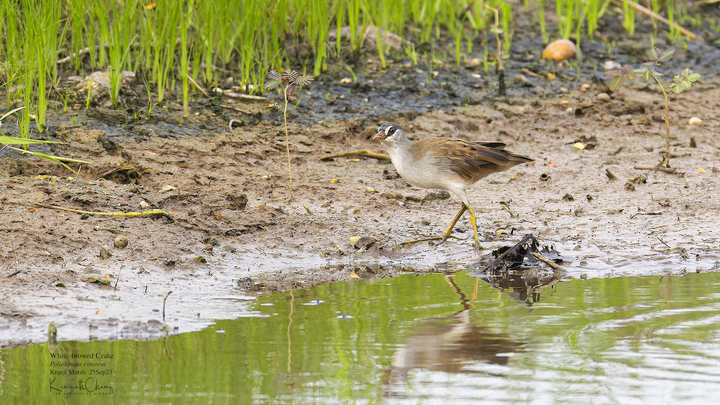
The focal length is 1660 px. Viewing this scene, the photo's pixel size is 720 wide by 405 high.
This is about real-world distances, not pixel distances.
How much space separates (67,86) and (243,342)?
296 inches

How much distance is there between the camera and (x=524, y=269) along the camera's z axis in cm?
1041

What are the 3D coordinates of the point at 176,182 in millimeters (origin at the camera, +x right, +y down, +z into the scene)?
(-1363, -147, 12305)

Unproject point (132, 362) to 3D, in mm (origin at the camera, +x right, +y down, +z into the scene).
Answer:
(-957, 673, 6996)

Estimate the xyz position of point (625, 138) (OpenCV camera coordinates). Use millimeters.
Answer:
(2447, -592, 15297)

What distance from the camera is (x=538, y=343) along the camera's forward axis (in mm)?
7449

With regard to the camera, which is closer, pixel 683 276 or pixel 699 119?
pixel 683 276

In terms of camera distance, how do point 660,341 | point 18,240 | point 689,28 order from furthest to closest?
1. point 689,28
2. point 18,240
3. point 660,341

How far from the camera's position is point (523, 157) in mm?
12117

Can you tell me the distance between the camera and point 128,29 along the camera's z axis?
1402 cm

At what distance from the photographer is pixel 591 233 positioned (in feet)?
38.2

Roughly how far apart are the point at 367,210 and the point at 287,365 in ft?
18.2

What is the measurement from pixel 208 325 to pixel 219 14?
7004 millimetres

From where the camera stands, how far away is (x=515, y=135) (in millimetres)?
15203

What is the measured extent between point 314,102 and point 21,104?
313 centimetres

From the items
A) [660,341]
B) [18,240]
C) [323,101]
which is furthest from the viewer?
[323,101]

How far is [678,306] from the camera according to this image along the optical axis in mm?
8562

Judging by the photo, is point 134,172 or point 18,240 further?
point 134,172

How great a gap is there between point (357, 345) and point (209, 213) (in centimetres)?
401

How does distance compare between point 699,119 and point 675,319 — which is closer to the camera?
point 675,319

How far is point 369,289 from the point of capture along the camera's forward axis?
9.45 metres

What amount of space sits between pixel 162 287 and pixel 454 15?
951 centimetres

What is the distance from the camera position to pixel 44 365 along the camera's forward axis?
270 inches
